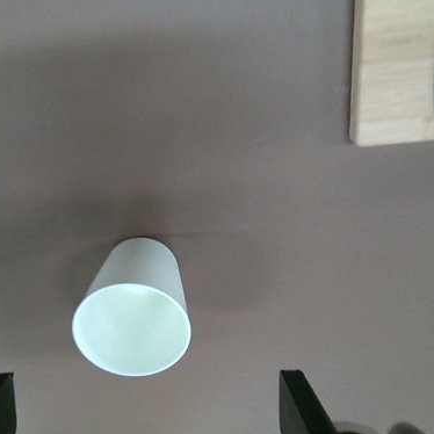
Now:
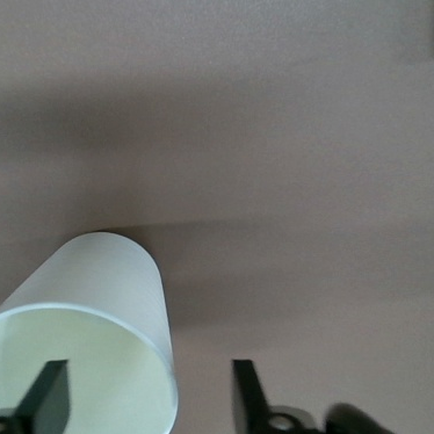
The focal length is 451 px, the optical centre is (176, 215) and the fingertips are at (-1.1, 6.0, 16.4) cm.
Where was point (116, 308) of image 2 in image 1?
[167, 289]
